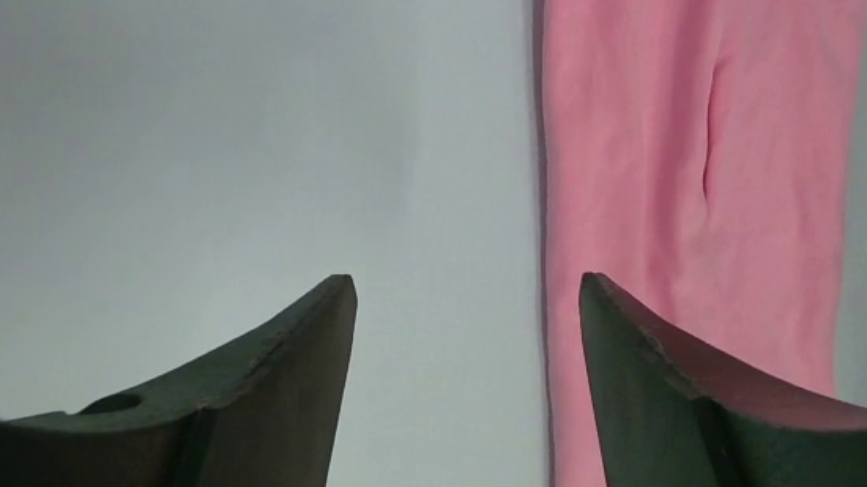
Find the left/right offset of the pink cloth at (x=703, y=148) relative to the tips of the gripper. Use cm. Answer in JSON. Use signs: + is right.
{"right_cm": 11.7}
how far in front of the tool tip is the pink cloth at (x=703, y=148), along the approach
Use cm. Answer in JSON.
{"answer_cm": 13.5}
